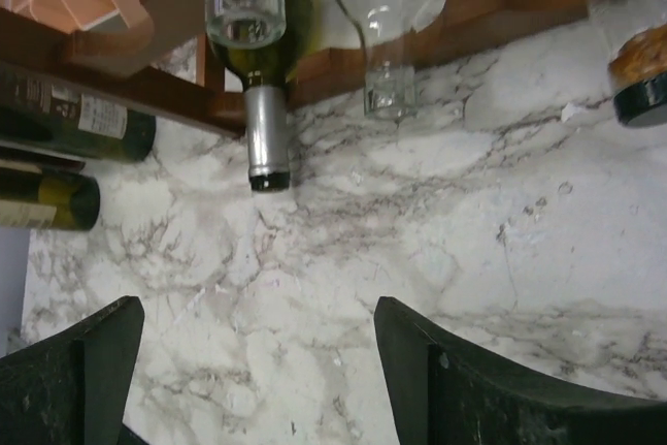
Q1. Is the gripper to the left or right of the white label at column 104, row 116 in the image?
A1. Right

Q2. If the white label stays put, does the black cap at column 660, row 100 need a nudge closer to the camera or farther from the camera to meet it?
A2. Farther

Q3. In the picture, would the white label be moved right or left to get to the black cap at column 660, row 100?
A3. Right

